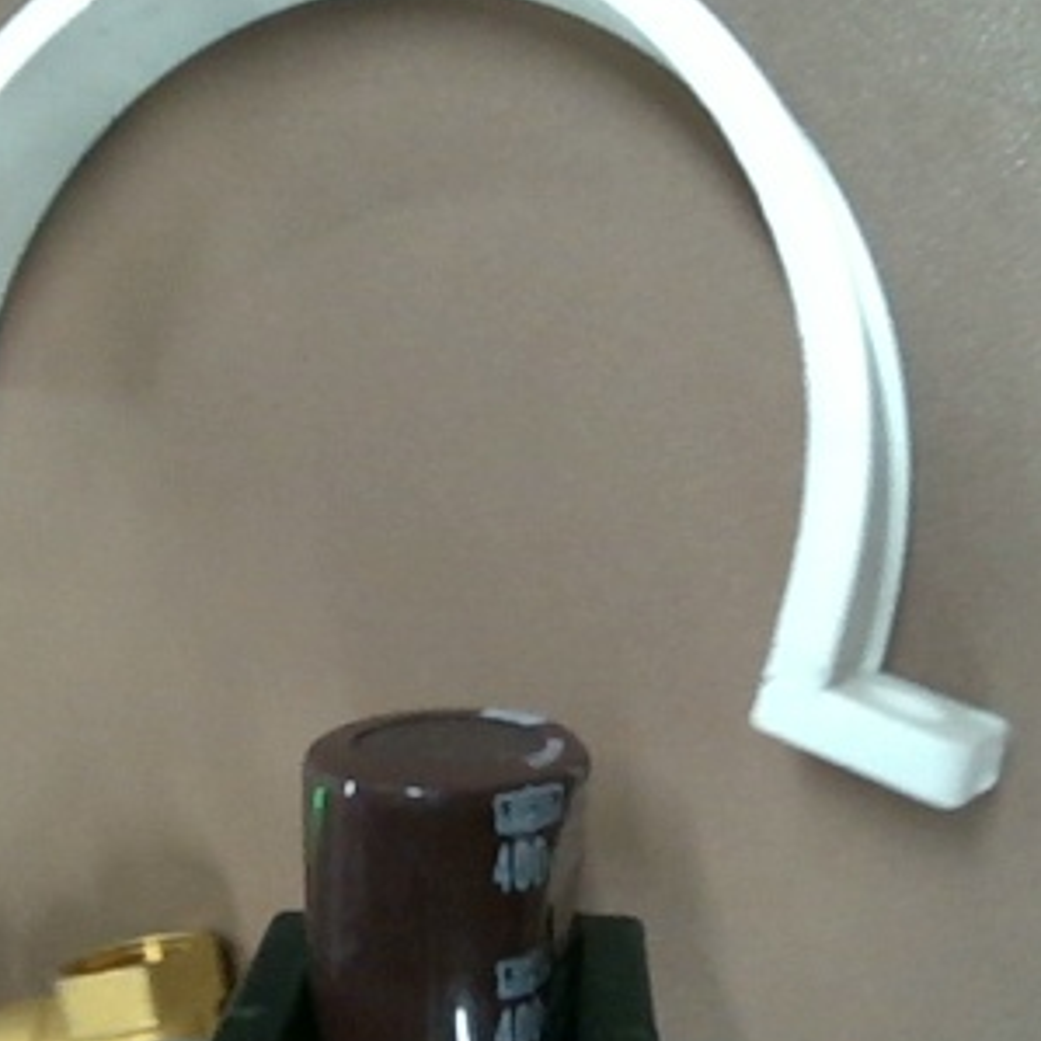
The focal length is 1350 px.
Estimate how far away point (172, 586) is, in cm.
21.1
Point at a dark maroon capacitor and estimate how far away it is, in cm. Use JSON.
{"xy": [436, 812], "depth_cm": 12.6}
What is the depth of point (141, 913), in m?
0.215
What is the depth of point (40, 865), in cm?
22.2
